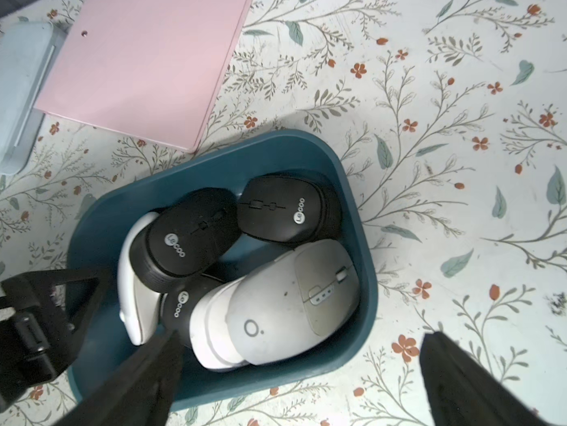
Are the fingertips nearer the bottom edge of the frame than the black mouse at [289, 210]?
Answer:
yes
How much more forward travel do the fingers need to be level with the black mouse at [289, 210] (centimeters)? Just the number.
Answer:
13
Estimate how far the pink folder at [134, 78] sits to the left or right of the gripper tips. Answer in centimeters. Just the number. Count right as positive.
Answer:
-21
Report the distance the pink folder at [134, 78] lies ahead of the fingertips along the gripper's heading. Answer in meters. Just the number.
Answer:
0.30
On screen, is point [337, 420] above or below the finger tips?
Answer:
below
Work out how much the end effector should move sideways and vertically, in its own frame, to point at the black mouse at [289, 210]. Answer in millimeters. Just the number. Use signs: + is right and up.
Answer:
-13, -28
